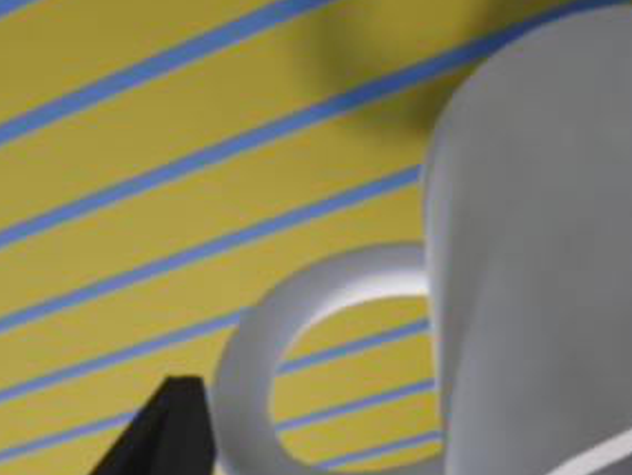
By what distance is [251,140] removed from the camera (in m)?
0.15

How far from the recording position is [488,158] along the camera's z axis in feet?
0.38

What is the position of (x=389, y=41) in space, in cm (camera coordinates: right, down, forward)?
(1.3, -3.5, 13.5)

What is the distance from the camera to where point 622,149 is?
9.5 cm

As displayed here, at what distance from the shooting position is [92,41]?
0.14 m

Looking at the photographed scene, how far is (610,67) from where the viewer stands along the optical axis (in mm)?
111

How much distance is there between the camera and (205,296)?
0.17 m

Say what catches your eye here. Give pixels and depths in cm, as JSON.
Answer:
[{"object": "mug", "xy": [613, 329], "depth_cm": 7.5}]

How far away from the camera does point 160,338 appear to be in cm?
18.4

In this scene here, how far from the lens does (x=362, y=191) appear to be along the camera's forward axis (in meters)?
0.15

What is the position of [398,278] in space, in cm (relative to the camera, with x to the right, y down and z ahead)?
(1.5, 0.8, 13.5)
